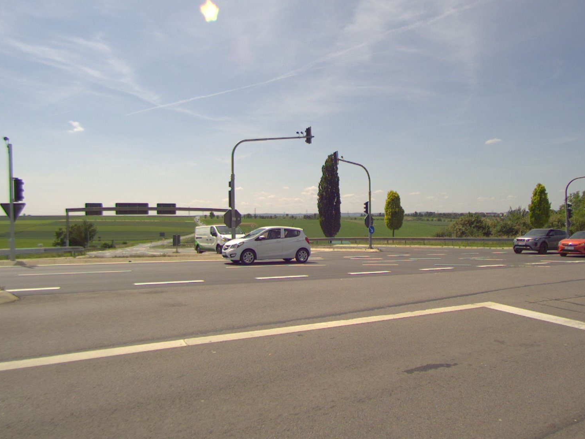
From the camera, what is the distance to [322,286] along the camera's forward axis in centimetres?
867

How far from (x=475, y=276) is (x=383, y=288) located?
3.77m

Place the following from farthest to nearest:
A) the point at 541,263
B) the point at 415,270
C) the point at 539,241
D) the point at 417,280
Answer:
the point at 539,241
the point at 541,263
the point at 415,270
the point at 417,280

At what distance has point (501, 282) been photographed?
30.6 ft

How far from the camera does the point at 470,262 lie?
14620 mm

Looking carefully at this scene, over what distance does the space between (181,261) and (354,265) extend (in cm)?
663

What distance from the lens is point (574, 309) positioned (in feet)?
21.4

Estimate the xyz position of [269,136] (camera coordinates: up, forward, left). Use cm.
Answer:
(414, 2033, 118)

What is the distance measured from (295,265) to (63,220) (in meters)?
55.2

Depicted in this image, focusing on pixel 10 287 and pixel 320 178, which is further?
pixel 320 178

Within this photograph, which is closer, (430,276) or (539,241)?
(430,276)

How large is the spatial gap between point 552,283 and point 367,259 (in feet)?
26.9

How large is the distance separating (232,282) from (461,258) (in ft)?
39.0

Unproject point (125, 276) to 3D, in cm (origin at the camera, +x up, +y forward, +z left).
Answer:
(-140, 1018, 424)

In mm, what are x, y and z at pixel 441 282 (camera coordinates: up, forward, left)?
(-1489, 9376, -3686)

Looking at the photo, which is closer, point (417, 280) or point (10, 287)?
point (10, 287)

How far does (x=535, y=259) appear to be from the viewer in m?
16.3

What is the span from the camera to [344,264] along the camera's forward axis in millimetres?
13955

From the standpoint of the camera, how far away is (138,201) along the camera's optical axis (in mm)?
63750

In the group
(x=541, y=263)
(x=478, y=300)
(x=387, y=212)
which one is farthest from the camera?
(x=387, y=212)

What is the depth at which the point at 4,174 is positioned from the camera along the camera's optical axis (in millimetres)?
15062

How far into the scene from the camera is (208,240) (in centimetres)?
2552

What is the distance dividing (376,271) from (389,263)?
3.04m
